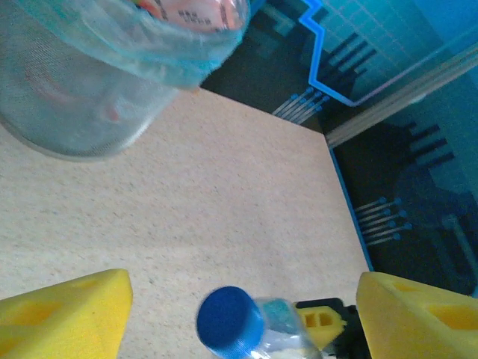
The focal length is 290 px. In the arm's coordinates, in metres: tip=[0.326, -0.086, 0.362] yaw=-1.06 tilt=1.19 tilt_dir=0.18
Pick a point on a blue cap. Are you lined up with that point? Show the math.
Blue cap: at (229, 321)
Spot straight below the gripper: (41, 345)
Offset right in the picture ≈ 0.027 m
Offset up in the picture ≈ -0.003 m
Picture right, in the arm's axes = (cos(yaw), sin(yaw)) = (cos(-1.06), sin(-1.06)) = (0.489, -0.872)
Picture up, in the arm's axes = (-sin(yaw), cos(yaw)) = (0.872, 0.489)
Move = offset right × picture right + offset up × picture up = 0.027 × (0.489, -0.872) + (-0.003) × (0.872, 0.489) = (0.011, -0.025) m
Goal = tip + move = (0.326, -0.086) + (0.011, -0.025) = (0.337, -0.111) m
Distance to move = √(0.011² + (-0.025)²) = 0.027 m
Lined up (within 0.02 m)? 0.027 ≥ 0.02, so no
